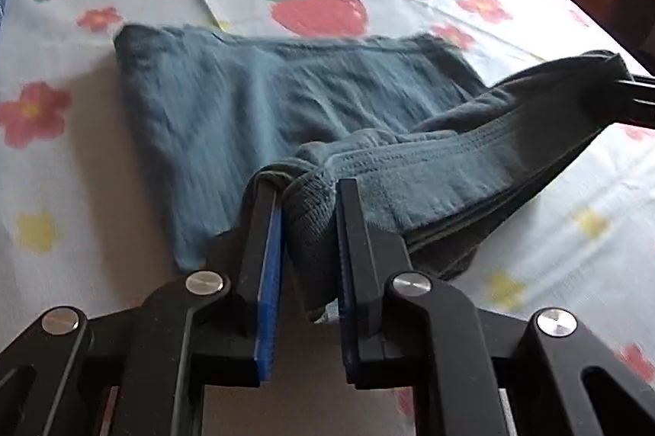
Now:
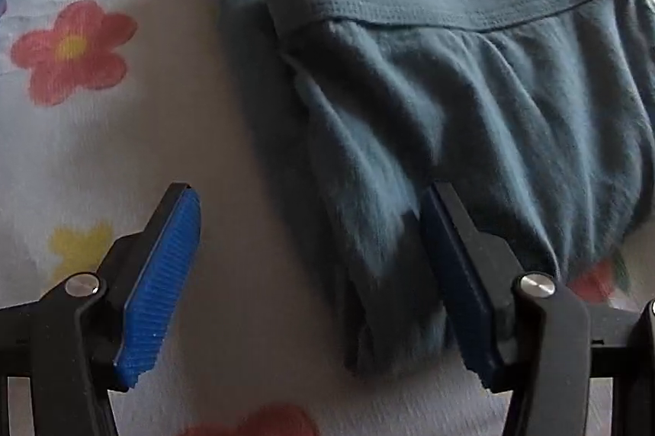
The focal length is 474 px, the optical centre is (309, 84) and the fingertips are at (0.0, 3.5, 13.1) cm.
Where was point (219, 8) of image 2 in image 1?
[123, 88]
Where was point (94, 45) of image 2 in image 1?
[44, 110]
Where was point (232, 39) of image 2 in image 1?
[131, 108]
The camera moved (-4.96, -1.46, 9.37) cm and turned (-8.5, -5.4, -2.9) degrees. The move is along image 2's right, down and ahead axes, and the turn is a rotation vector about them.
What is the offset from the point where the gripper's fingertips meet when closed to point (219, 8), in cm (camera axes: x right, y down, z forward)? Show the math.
Same point in image 1: (123, 88)
Lens distortion: too large to triangulate
Estimated depth ≈ 16.9 cm
Right of the camera = (x − centre x) × depth / focal length = (219 − 309) × 16.9 / 474 = -3.2 cm
Down from the camera = (y − centre y) × depth / focal length = (8 − 84) × 16.9 / 474 = -2.7 cm
From the fingertips = (right, down, depth) − fingertips = (-3.2, -2.7, 16.9) − (0.0, 3.5, 13.1) = (-3.2, -6.2, 3.8) cm
If I closed now, would that point be between the fingertips? no
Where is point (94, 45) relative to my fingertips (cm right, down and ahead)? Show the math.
Same point in image 1: (44, 110)
Lens distortion: too large to triangulate
Estimated depth ≈ 16.7 cm
Right of the camera ≈ -8.2 cm
Down from the camera ≈ -1.5 cm
From the fingertips = (right, down, depth) − fingertips = (-8.2, -1.5, 16.7) − (0.0, 3.5, 13.1) = (-8.2, -5.0, 3.6) cm
If I closed now, would that point be between the fingertips? no
